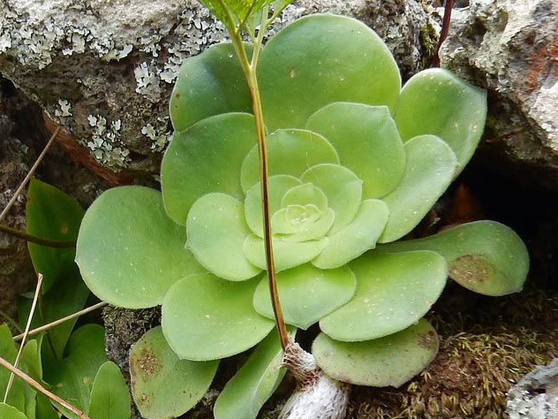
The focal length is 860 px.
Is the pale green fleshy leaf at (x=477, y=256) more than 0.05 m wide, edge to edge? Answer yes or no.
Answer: No
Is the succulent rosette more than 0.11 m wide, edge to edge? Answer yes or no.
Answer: Yes
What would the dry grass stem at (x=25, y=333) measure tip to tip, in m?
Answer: 0.055
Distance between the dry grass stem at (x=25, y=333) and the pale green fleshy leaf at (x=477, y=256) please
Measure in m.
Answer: 0.186
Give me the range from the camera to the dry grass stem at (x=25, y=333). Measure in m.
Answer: 0.355
